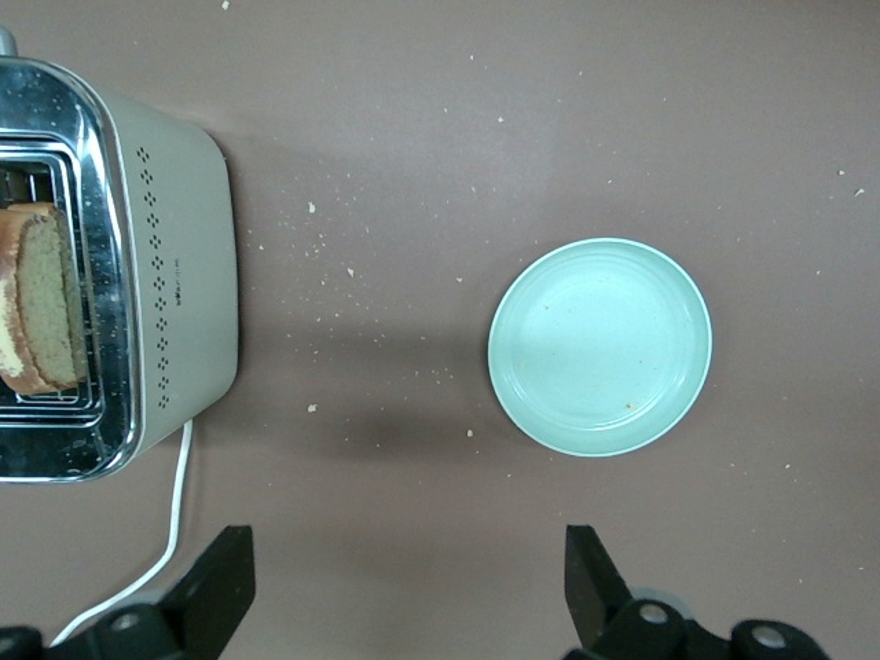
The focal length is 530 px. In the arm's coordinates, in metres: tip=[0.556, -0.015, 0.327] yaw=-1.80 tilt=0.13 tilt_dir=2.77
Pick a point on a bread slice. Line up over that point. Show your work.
Bread slice: at (41, 363)
Where the gripper would land: (439, 327)
Gap right in the image ≈ -0.203 m
Gap up in the image ≈ 0.026 m (as if seen from straight overhead; perspective puts the point's pixel below the landing spot)
Image right, in the arm's axes = (cos(yaw), sin(yaw)) = (cos(-1.80), sin(-1.80)) = (-0.227, -0.974)
Image up, in the arm's axes = (-sin(yaw), cos(yaw)) = (0.974, -0.227)
Move = gap right × image right + gap up × image up = -0.203 × (-0.227, -0.974) + 0.026 × (0.974, -0.227) = (0.071, 0.192) m
Goal = tip + move = (0.556, -0.015) + (0.071, 0.192) = (0.627, 0.177) m
Distance to move = √(0.071² + 0.192²) = 0.205 m
Lined up already (within 0.02 m)? 0.205 ≥ 0.02, so no
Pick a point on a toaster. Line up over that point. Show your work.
Toaster: at (135, 178)
Where the gripper would land: (439, 327)
Gap right in the image ≈ -0.173 m
Gap up in the image ≈ 0.124 m
Image right, in the arm's axes = (cos(yaw), sin(yaw)) = (cos(-1.80), sin(-1.80)) = (-0.227, -0.974)
Image up, in the arm's axes = (-sin(yaw), cos(yaw)) = (0.974, -0.227)
Move = gap right × image right + gap up × image up = -0.173 × (-0.227, -0.974) + 0.124 × (0.974, -0.227) = (0.160, 0.140) m
Goal = tip + move = (0.556, -0.015) + (0.160, 0.140) = (0.716, 0.125) m
Distance to move = √(0.160² + 0.140²) = 0.213 m
Lined up already (within 0.02 m)? 0.213 ≥ 0.02, so no
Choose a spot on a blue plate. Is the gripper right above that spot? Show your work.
Blue plate: at (600, 336)
Where the gripper would land: (439, 327)
Gap right in the image ≈ 0.147 m
Gap up in the image ≈ -0.010 m
Image right, in the arm's axes = (cos(yaw), sin(yaw)) = (cos(-1.80), sin(-1.80)) = (-0.227, -0.974)
Image up, in the arm's axes = (-sin(yaw), cos(yaw)) = (0.974, -0.227)
Move = gap right × image right + gap up × image up = 0.147 × (-0.227, -0.974) + (-0.010) × (0.974, -0.227) = (-0.043, -0.141) m
Goal = tip + move = (0.556, -0.015) + (-0.043, -0.141) = (0.513, -0.156) m
Distance to move = √((-0.043)² + (-0.141)²) = 0.147 m
Lined up (within 0.02 m)? 0.147 ≥ 0.02, so no
